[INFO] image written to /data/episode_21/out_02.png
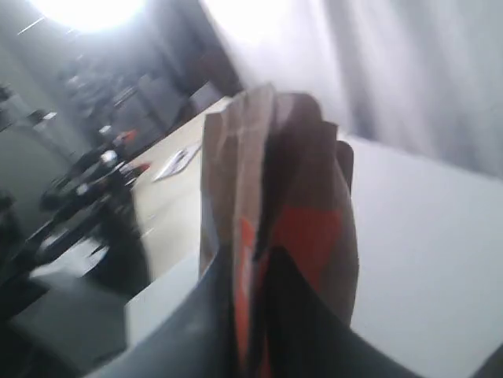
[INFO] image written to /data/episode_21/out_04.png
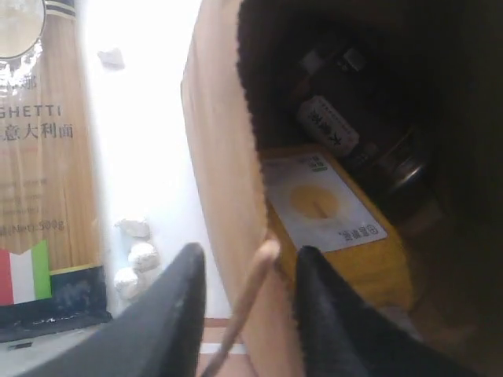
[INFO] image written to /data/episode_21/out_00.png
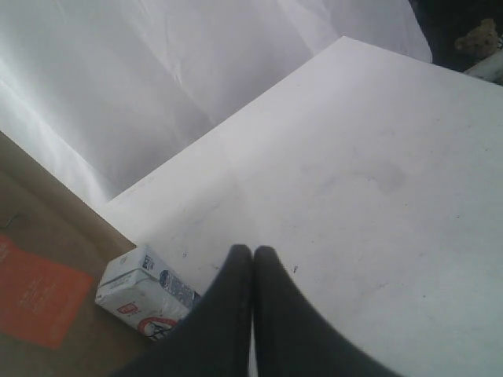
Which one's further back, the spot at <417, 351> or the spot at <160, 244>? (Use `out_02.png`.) the spot at <160, 244>
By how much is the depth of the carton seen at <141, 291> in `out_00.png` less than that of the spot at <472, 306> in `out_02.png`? 10.2 inches
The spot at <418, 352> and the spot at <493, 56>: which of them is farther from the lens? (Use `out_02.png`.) the spot at <493, 56>
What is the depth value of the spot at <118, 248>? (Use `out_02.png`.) 53.7 inches
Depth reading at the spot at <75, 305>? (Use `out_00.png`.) 12.5 inches
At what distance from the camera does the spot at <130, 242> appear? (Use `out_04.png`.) 11.3 inches
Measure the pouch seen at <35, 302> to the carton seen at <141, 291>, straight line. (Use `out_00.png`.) 3.0 inches
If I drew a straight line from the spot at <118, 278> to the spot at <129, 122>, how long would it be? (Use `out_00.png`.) 20.8 inches
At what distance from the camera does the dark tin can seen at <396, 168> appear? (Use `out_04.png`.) 11.0 inches
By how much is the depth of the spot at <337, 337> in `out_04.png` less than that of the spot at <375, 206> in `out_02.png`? 31.0 inches
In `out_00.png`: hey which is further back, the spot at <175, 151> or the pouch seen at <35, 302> the spot at <175, 151>
